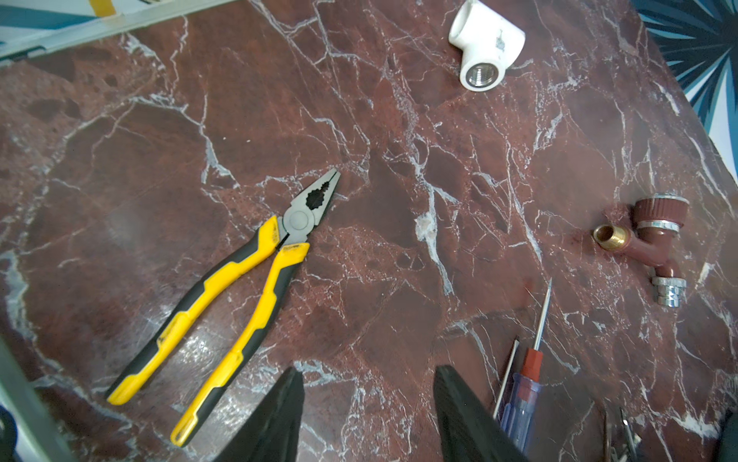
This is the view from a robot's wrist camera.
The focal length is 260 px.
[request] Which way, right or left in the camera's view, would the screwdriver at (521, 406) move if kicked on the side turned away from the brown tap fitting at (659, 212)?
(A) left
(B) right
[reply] B
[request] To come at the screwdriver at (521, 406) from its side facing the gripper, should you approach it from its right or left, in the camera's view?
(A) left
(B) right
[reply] A
